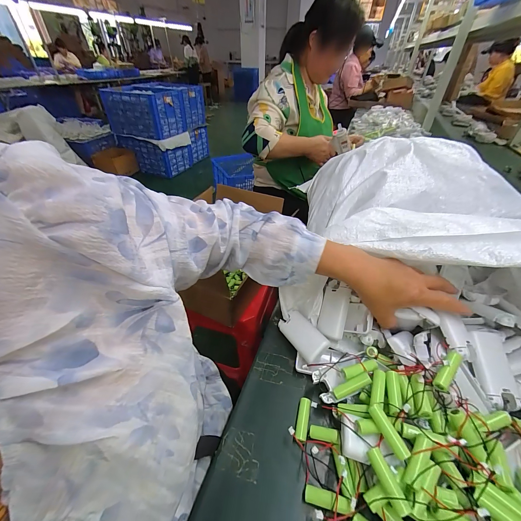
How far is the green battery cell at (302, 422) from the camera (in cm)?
31.8
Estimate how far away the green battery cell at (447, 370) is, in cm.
28.4
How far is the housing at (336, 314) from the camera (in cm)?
39.5
